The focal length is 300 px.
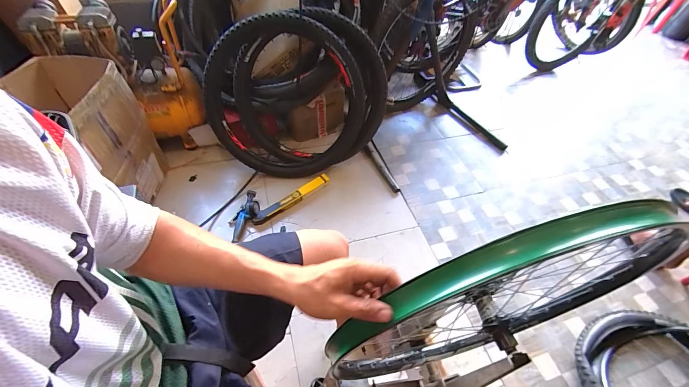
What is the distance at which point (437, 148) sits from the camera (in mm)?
1617

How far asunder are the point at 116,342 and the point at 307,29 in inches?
45.06

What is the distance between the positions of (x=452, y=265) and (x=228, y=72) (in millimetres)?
1306

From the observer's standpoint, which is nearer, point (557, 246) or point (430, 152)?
point (557, 246)

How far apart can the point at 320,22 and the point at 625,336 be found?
1536mm

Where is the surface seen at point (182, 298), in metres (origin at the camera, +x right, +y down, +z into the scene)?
(-0.257, 0.168, 0.478)

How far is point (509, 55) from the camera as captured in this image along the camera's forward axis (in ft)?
7.81

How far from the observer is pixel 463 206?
4.527 feet

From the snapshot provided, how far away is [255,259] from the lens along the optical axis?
1.235 feet

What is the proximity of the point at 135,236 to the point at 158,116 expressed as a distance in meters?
1.14

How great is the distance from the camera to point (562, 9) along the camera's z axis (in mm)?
1976

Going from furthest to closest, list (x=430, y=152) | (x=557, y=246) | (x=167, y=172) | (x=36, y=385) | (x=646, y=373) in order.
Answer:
(x=430, y=152)
(x=167, y=172)
(x=646, y=373)
(x=557, y=246)
(x=36, y=385)

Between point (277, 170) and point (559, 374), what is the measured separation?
128.6 centimetres

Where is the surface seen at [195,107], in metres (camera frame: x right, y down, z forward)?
(-0.650, -0.376, 1.310)

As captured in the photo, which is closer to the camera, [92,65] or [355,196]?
[92,65]

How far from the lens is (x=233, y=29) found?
112.3 centimetres

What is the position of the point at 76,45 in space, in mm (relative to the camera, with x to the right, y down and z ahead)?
(-966, -535, 1082)

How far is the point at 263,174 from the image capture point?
4.600 ft

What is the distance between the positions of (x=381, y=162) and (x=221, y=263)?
3.846 ft

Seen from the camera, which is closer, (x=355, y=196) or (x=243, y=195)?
(x=243, y=195)

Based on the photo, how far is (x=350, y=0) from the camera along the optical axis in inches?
49.45

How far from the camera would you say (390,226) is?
1.31 metres

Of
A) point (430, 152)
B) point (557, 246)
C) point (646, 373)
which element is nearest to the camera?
point (557, 246)
